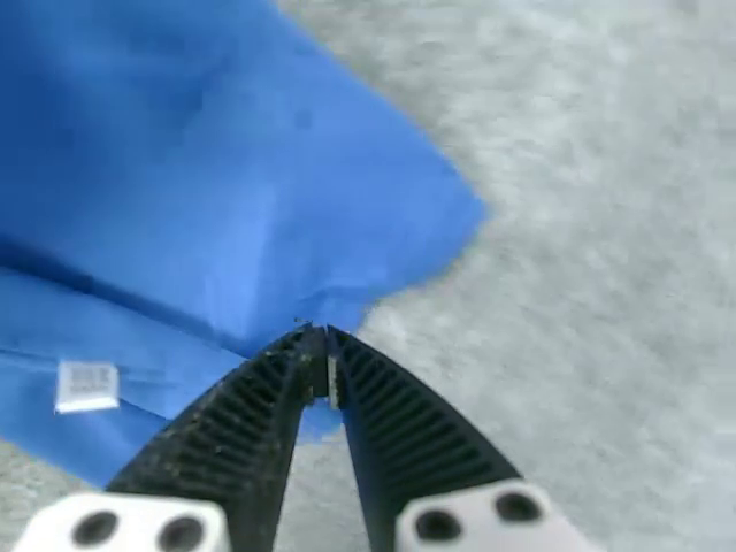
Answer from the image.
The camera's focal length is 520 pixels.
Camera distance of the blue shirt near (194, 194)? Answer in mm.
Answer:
Approximately 176 millimeters.
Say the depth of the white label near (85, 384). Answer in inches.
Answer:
Approximately 7.4 inches.
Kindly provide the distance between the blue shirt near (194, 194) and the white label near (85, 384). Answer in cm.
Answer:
Approximately 8.0 centimeters.
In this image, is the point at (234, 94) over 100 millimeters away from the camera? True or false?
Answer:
True.
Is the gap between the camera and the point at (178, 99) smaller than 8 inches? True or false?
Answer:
True.
